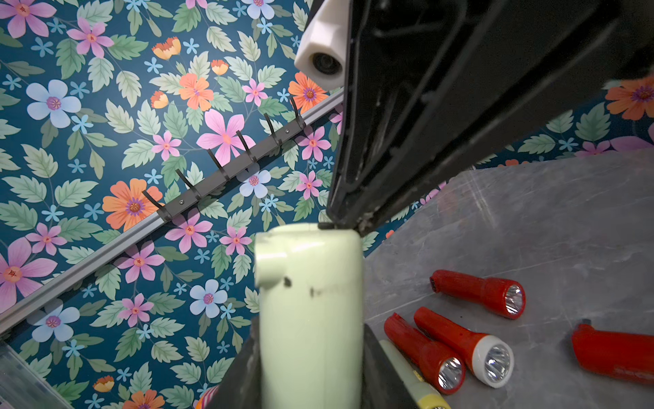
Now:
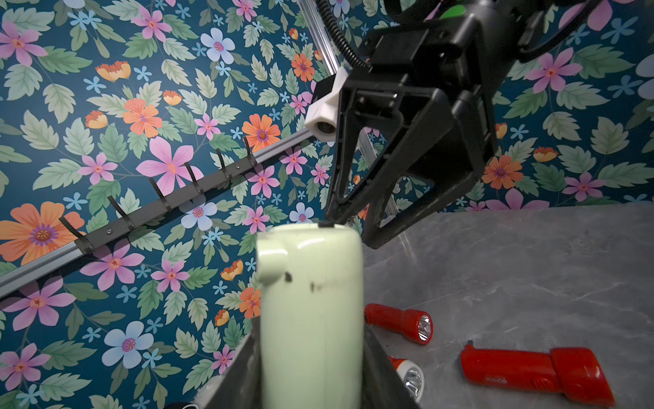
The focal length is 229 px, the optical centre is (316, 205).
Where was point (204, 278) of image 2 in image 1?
hidden
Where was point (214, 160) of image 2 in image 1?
[264, 126]
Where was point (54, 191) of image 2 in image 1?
[137, 169]
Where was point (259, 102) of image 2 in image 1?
hidden
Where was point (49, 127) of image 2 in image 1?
[125, 112]
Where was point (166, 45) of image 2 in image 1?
[208, 11]
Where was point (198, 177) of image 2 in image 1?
[250, 145]
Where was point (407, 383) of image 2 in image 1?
[489, 362]
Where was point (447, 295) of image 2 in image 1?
[545, 262]
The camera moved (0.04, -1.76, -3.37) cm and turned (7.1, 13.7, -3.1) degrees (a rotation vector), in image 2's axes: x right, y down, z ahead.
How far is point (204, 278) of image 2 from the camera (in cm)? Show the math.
Match in image 1: hidden, so can't triangulate
Estimated depth: about 57.2 cm
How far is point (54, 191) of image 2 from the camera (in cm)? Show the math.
Match in image 1: (137, 169)
Lens distortion: small
With the camera's turn undone = (137, 169) rotated by (-7.1, -13.7, 3.1) degrees = (33, 178)
Shift in x = 33 - 54 = -21 px
Pixels from centre = 33 - 316 = -283 px
Depth = (focal length * move right - pixels from centre * move ahead) / shift = (229 * 0.04 - (-283) * (-3.37)) / (-21) = (9.16 - 953.71) / (-21) = -944.55 / (-21) = 45.0 cm
